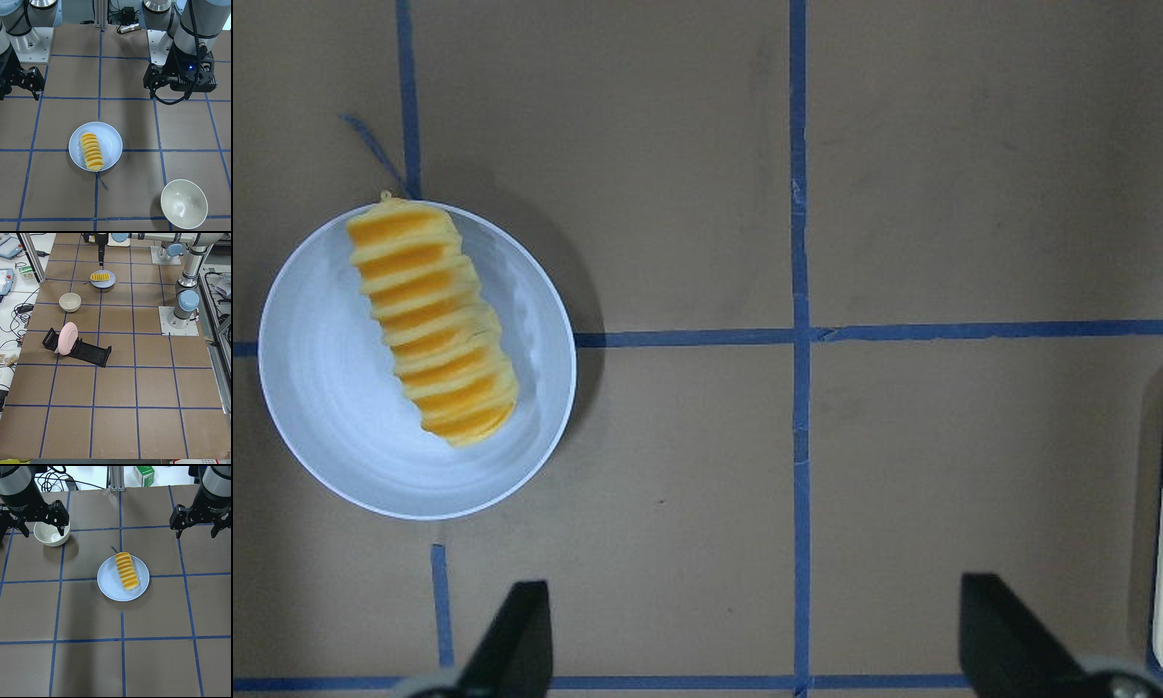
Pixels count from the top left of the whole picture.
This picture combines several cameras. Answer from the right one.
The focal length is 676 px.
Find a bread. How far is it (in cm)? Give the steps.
Position in the image: (428, 323)
Opposite edges: (388, 199), (483, 439)
Size in the image = √((483 - 388)² + (439 - 199)²) = 258 px
True size ≈ 14.9 cm
Distance from the camera = focal length × true size / size in the image = 676 × 14.9 / 258 = 39.0 cm
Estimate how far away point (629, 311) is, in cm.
43.5
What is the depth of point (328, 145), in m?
0.43
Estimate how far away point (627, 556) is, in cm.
45.5
